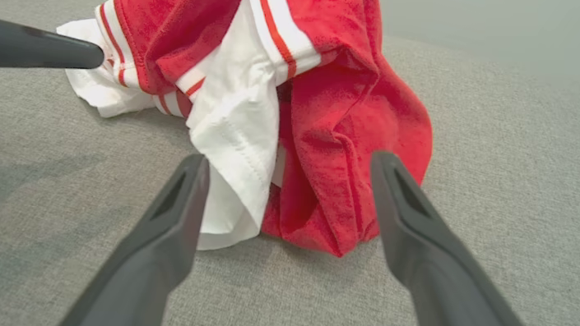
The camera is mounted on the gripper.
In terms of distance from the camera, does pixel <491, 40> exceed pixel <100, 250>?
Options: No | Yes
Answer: Yes
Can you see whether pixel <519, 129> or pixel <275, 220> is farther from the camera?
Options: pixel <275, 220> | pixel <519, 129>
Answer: pixel <519, 129>
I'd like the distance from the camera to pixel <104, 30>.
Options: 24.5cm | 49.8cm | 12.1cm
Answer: 24.5cm
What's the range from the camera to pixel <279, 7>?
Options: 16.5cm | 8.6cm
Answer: 16.5cm
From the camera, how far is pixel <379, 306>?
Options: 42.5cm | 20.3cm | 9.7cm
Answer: 20.3cm
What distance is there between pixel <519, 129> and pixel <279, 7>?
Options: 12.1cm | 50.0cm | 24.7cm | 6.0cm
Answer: 24.7cm
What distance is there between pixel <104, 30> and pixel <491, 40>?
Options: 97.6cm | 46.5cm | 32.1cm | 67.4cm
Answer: 67.4cm
